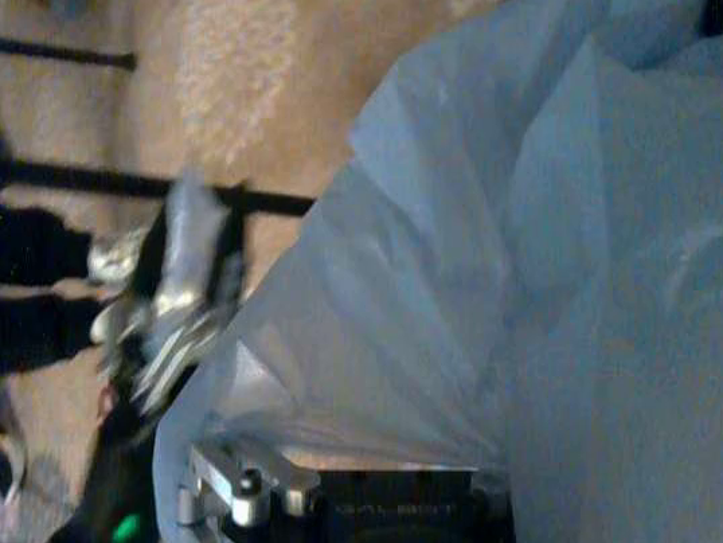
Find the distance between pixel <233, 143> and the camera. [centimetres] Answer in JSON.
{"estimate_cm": 79.3}
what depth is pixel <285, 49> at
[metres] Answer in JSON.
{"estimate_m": 0.746}
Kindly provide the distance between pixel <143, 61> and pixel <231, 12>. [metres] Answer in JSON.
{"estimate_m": 0.288}
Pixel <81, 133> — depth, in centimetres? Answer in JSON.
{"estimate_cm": 111.0}
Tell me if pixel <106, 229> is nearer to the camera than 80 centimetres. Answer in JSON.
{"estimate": false}
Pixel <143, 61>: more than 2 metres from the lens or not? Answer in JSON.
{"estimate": false}
